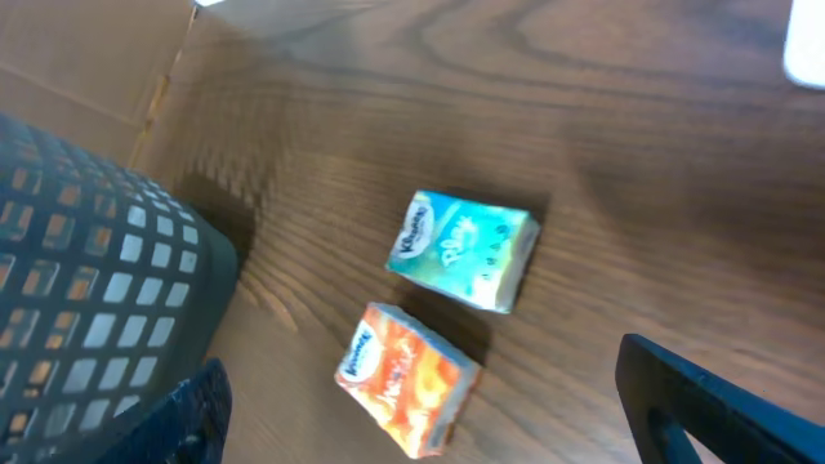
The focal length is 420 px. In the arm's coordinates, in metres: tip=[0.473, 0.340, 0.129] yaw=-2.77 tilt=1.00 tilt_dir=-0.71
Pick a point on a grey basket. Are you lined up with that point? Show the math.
Grey basket: pixel (119, 266)
Where the gripper would land if lowered straight down: (577, 398)
Error right in the picture ~ -0.277 m
Error up in the picture ~ 0.087 m
Picture right, in the arm's axes = (cos(yaw), sin(yaw)) = (cos(-2.77), sin(-2.77)) = (-0.932, -0.363)
Picture up, in the arm's axes = (-sin(yaw), cos(yaw)) = (0.363, -0.932)
Move = error right * picture right + error up * picture up = -0.277 * (-0.932, -0.363) + 0.087 * (0.363, -0.932) = (0.290, 0.019) m
Target = tip + move = (0.473, 0.340) + (0.290, 0.019) = (0.763, 0.359) m
Distance to move = sqrt(0.290**2 + 0.019**2) = 0.291 m
Lined up (within 0.02 m)? 0.291 >= 0.02, so no
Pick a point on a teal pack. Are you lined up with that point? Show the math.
Teal pack: pixel (465, 240)
Where the gripper would land if lowered straight down: (577, 398)
Error right in the picture ~ -0.037 m
Error up in the picture ~ 0.077 m
Picture right, in the arm's axes = (cos(yaw), sin(yaw)) = (cos(-2.77), sin(-2.77)) = (-0.932, -0.363)
Picture up, in the arm's axes = (-sin(yaw), cos(yaw)) = (0.363, -0.932)
Move = error right * picture right + error up * picture up = -0.037 * (-0.932, -0.363) + 0.077 * (0.363, -0.932) = (0.062, -0.058) m
Target = tip + move = (0.473, 0.340) + (0.062, -0.058) = (0.535, 0.282) m
Distance to move = sqrt(0.062**2 + (-0.058)**2) = 0.085 m
Lined up (within 0.02 m)? 0.085 >= 0.02, so no
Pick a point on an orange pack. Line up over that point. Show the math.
Orange pack: pixel (405, 373)
Where the gripper would land if lowered straight down: (577, 398)
Error right in the picture ~ -0.080 m
Error up in the picture ~ 0.012 m
Picture right, in the arm's axes = (cos(yaw), sin(yaw)) = (cos(-2.77), sin(-2.77)) = (-0.932, -0.363)
Picture up, in the arm's axes = (-sin(yaw), cos(yaw)) = (0.363, -0.932)
Move = error right * picture right + error up * picture up = -0.080 * (-0.932, -0.363) + 0.012 * (0.363, -0.932) = (0.079, 0.018) m
Target = tip + move = (0.473, 0.340) + (0.079, 0.018) = (0.552, 0.358) m
Distance to move = sqrt(0.079**2 + 0.018**2) = 0.081 m
Lined up before the move (within 0.02 m)? 0.081 >= 0.02, so no
